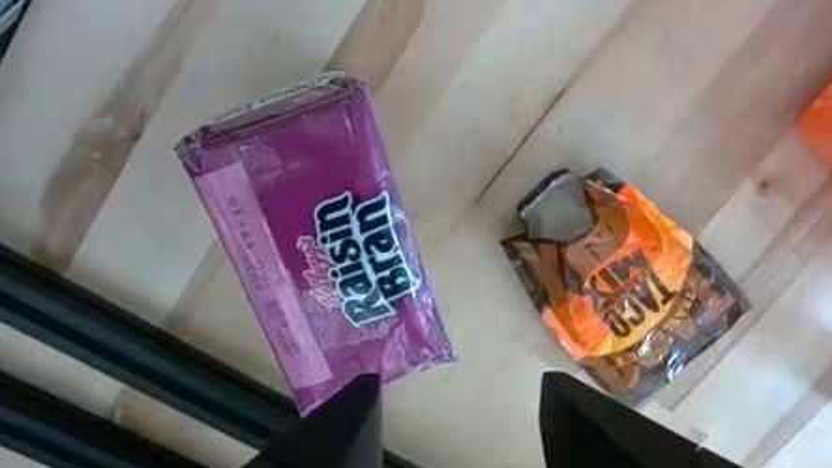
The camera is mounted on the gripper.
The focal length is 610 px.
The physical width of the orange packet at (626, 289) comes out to 0.071 m.
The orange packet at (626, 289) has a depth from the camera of 0.277 m.
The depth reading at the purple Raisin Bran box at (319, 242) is 0.132 m.
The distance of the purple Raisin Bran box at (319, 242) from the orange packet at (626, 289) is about 0.186 m.
